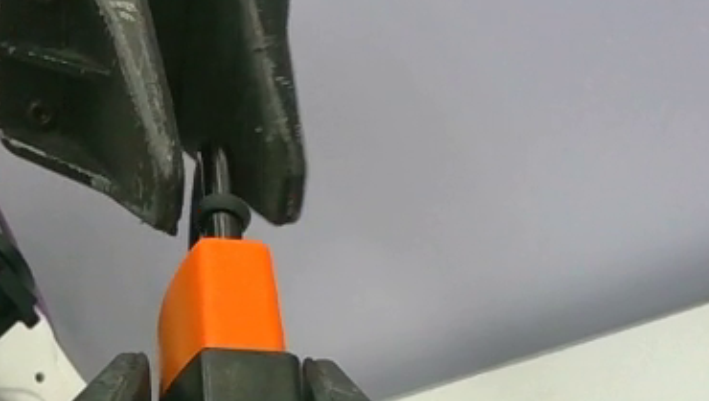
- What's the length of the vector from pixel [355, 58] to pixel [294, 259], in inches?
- 8.0 inches
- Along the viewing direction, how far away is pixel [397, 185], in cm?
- 79.9 centimetres
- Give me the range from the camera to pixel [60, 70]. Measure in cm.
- 19.6 centimetres
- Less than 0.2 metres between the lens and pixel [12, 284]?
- no
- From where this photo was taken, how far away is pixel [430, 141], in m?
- 0.785 metres
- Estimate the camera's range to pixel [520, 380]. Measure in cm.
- 83.6 centimetres
